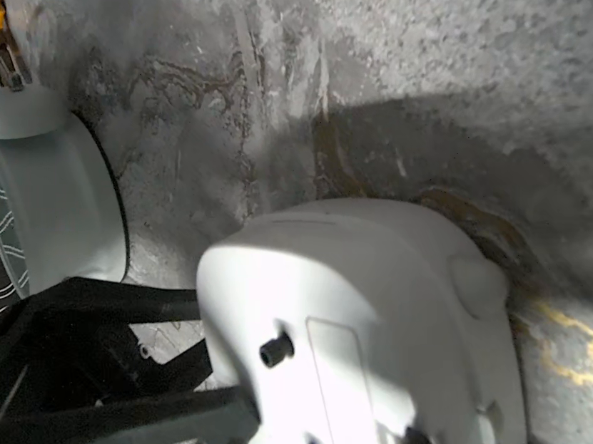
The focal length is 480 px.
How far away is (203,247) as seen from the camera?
233 mm

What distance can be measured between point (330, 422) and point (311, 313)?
2.7 centimetres

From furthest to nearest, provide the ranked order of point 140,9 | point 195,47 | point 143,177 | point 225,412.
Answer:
1. point 143,177
2. point 140,9
3. point 195,47
4. point 225,412

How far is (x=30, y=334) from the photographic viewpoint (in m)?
0.18

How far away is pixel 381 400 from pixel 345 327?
1.6cm

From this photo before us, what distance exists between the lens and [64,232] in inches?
11.33

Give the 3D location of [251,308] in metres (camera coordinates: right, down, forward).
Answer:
(-0.011, 0.021, 0.128)

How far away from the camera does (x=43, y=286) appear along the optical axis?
292 millimetres

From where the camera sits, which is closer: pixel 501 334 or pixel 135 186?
pixel 501 334

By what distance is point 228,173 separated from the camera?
197 mm

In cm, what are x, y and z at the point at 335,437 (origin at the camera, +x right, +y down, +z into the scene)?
(1.0, 4.8, 11.7)

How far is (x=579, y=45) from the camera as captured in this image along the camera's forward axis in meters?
0.09

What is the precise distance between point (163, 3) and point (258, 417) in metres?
0.15

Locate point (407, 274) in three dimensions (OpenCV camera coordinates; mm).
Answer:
(24, 10, 100)

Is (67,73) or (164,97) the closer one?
(164,97)

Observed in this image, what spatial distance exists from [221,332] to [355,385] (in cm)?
5.3

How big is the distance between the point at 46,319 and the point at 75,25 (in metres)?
0.17

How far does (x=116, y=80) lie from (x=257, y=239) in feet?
0.58

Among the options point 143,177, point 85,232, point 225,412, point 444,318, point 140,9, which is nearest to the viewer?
point 444,318

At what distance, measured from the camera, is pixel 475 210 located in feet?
0.37

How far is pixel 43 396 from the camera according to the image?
17.6cm

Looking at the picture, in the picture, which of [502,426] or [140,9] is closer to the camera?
[502,426]

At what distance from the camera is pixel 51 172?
11.24 inches
